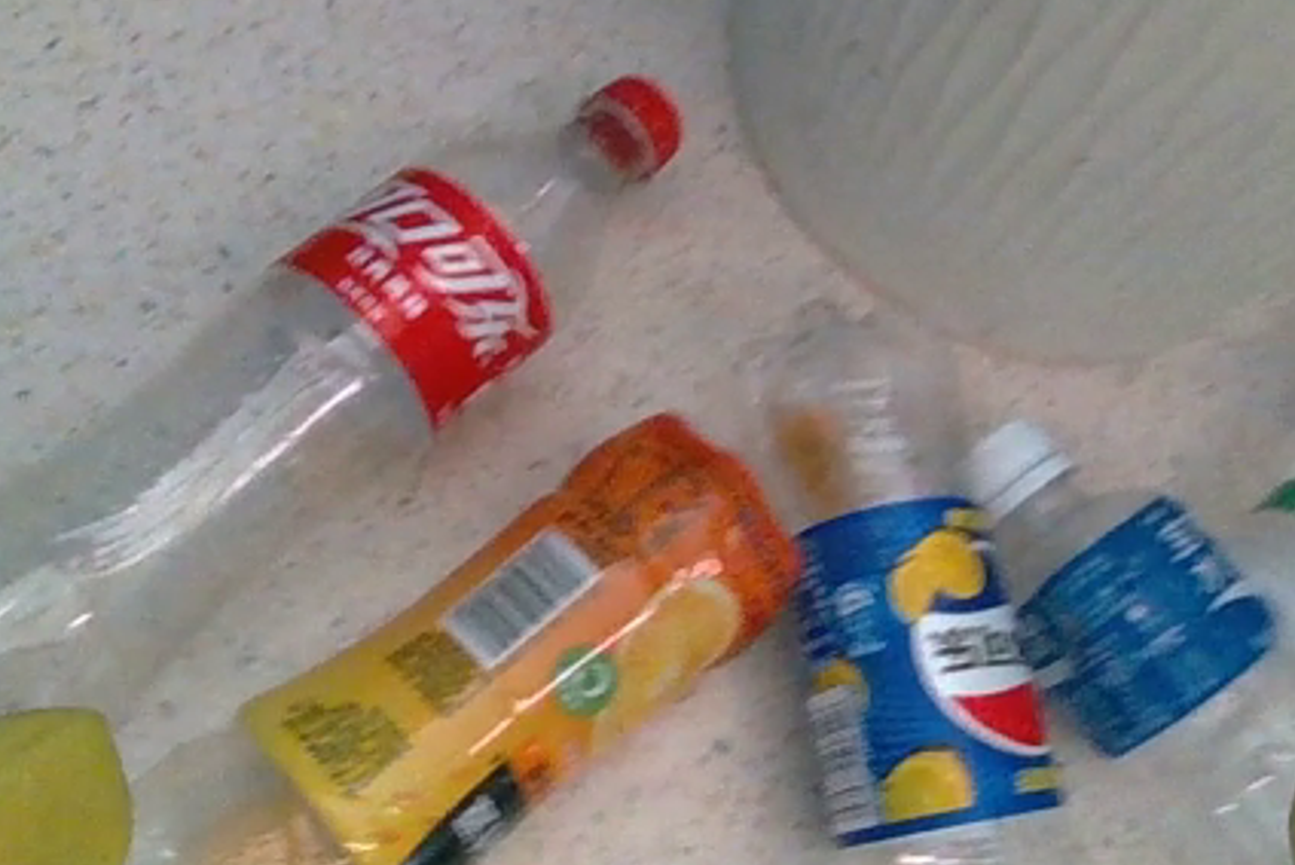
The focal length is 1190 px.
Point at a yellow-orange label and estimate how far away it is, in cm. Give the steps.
Location: (639, 573)
Opposite edges: (324, 822), (754, 484)
Size in pixels = √((754 - 324)² + (822 - 484)²) = 547 px
True size ≈ 11.9 cm
Distance = focal length · true size / size in pixels = 1190 · 11.9 / 547 = 25.9 cm
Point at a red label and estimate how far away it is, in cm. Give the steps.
Location: (423, 258)
Opposite edges: (360, 208), (510, 368)
Size in pixels = √((510 - 360)² + (368 - 208)²) = 219 px
True size ≈ 5.6 cm
Distance = focal length · true size / size in pixels = 1190 · 5.6 / 219 = 30.4 cm
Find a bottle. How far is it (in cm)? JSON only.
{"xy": [56, 588], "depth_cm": 25.9}
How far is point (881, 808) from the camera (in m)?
0.275
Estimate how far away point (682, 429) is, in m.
0.296
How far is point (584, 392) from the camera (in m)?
0.357
